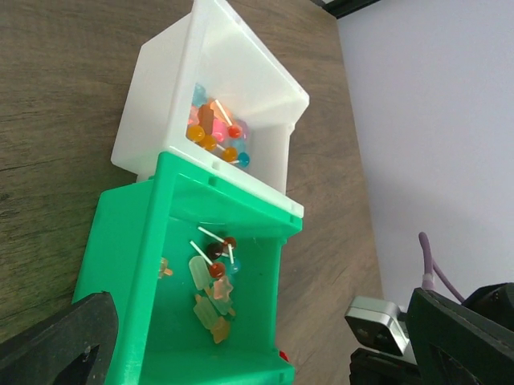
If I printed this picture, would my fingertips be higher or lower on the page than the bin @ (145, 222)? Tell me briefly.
The fingertips are lower in the picture.
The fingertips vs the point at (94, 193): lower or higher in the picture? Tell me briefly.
In the picture, the fingertips appear lower than the point at (94, 193).
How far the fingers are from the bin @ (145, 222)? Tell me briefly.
Approximately 7.8 centimetres.
